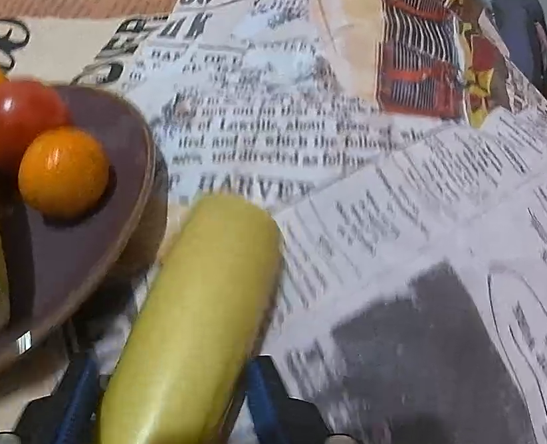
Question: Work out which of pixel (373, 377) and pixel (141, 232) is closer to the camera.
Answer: pixel (373, 377)

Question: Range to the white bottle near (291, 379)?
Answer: can't see any white bottle

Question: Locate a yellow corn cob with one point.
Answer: (187, 359)

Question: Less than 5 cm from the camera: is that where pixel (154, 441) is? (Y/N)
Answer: N

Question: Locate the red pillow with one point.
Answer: can't see any red pillow

